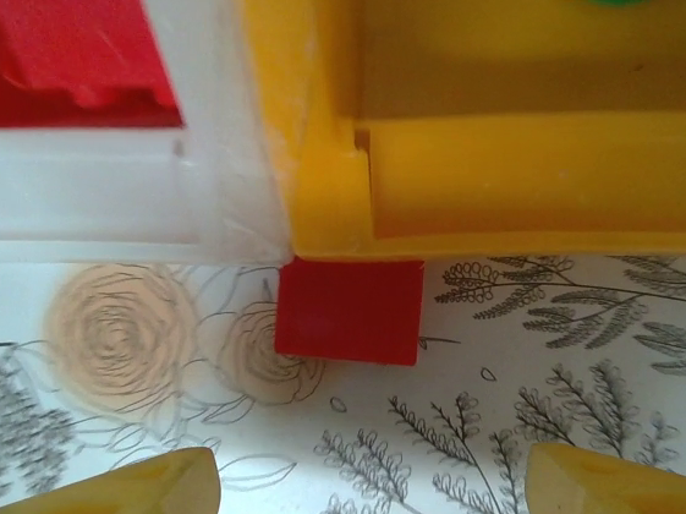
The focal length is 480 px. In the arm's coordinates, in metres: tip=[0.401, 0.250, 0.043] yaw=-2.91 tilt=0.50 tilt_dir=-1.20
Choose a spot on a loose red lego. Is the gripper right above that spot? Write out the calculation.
Loose red lego: pixel (350, 307)
Where the gripper would land: (379, 435)
Offset right in the image ≈ -0.004 m
Offset up in the image ≈ 0.031 m
Image right, in the arm's axes = (cos(yaw), sin(yaw)) = (cos(-2.91), sin(-2.91)) = (-0.973, -0.230)
Image up, in the arm's axes = (-sin(yaw), cos(yaw)) = (0.230, -0.973)
Move = offset right · image right + offset up · image up = -0.004 · (-0.973, -0.230) + 0.031 · (0.230, -0.973) = (0.011, -0.029) m
New position = tip + move = (0.401, 0.250) + (0.011, -0.029) = (0.412, 0.221) m
Length of the move = √(0.011² + (-0.029)²) = 0.031 m
Lined up (within 0.02 m)? 0.031 ≥ 0.02, so no
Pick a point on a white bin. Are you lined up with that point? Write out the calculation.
White bin: pixel (106, 189)
Where the gripper would land: (379, 435)
Offset right in the image ≈ -0.043 m
Offset up in the image ≈ 0.052 m
Image right, in the arm's axes = (cos(yaw), sin(yaw)) = (cos(-2.91), sin(-2.91)) = (-0.973, -0.230)
Image up, in the arm's axes = (-sin(yaw), cos(yaw)) = (0.230, -0.973)
Move = offset right · image right + offset up · image up = -0.043 · (-0.973, -0.230) + 0.052 · (0.230, -0.973) = (0.054, -0.041) m
New position = tip + move = (0.401, 0.250) + (0.054, -0.041) = (0.455, 0.209) m
Length of the move = √(0.054² + (-0.041)²) = 0.068 m
Lined up (within 0.02 m)? 0.068 ≥ 0.02, so no
